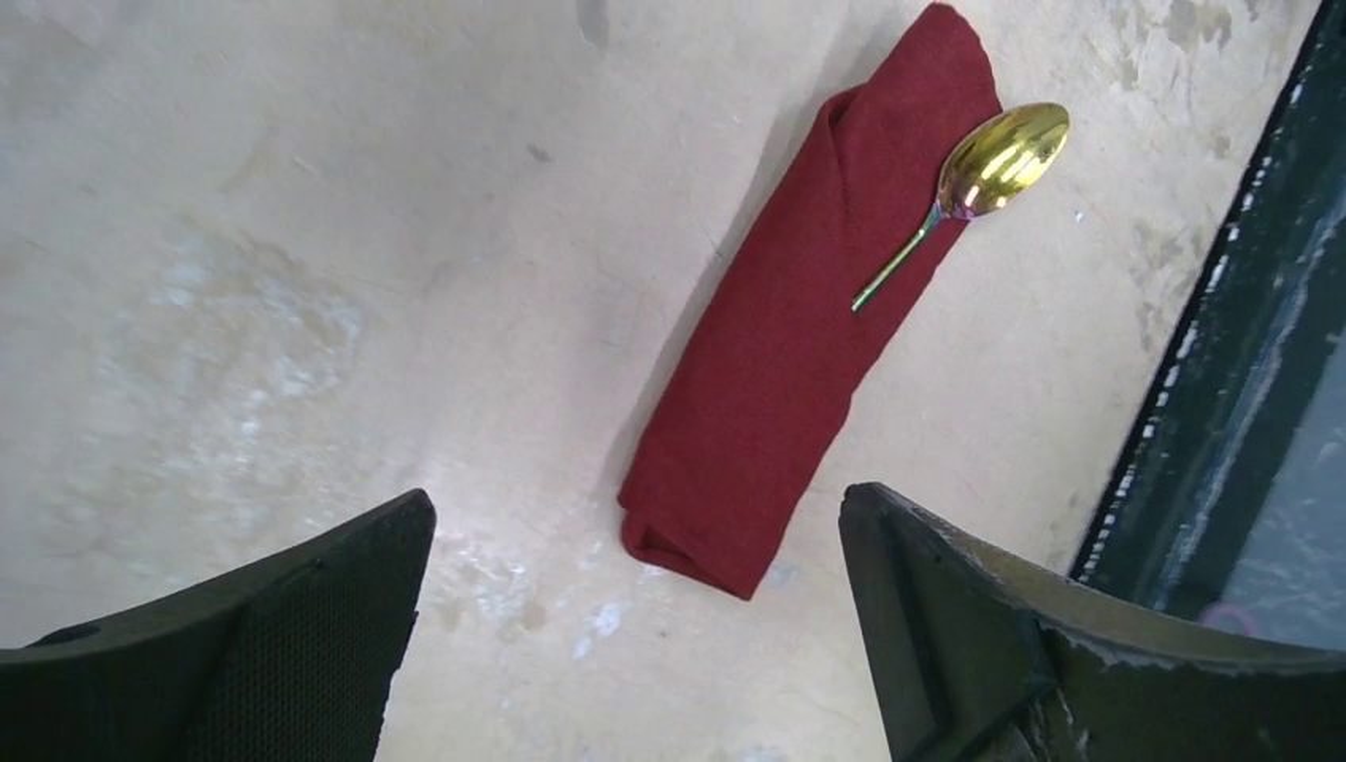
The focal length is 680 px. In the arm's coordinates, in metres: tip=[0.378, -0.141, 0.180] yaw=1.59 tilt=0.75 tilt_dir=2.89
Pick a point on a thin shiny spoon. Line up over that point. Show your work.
Thin shiny spoon: at (1002, 157)
Spot straight below the gripper: (575, 403)
Error right in the image ~ 0.194 m
Error up in the image ~ 0.112 m
Image right, in the arm's axes = (cos(yaw), sin(yaw)) = (cos(1.59), sin(1.59)) = (-0.019, 1.000)
Image up, in the arm's axes = (-sin(yaw), cos(yaw)) = (-1.000, -0.019)
Move = error right * image right + error up * image up = 0.194 * (-0.019, 1.000) + 0.112 * (-1.000, -0.019) = (-0.116, 0.192) m
New position = tip + move = (0.378, -0.141) + (-0.116, 0.192) = (0.262, 0.051) m
Length of the move = sqrt((-0.116)**2 + 0.192**2) = 0.224 m
Lined up before the move (within 0.02 m)? 0.224 >= 0.02, so no
